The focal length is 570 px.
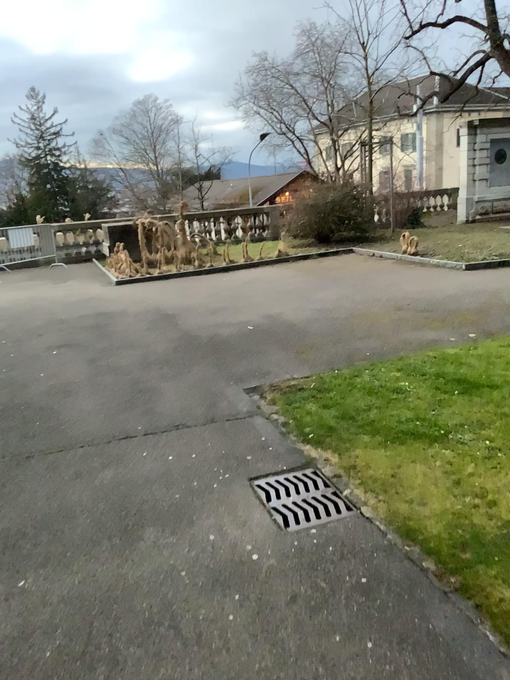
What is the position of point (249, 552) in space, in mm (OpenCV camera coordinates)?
(-18, 946, 2430)

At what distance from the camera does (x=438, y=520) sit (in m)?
2.50

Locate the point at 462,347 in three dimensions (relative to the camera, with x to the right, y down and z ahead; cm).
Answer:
(180, 13, 488)

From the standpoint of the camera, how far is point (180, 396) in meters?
4.36

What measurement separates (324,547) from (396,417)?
1.38 m

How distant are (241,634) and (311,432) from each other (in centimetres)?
168

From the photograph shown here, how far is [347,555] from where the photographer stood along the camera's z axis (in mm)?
2354

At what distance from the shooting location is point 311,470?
122 inches

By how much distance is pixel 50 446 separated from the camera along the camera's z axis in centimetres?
357

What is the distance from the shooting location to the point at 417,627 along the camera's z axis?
1.96 meters

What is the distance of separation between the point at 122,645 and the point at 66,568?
548mm

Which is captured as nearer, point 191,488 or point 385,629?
point 385,629

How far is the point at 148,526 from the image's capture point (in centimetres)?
267

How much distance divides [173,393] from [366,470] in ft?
6.21

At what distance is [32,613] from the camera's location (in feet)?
7.04

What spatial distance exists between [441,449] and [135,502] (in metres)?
1.67

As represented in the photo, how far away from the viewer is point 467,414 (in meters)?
3.52

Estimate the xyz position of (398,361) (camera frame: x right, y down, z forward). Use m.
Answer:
(1.19, 0.24, 4.67)

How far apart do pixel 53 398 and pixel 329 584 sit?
9.59 ft
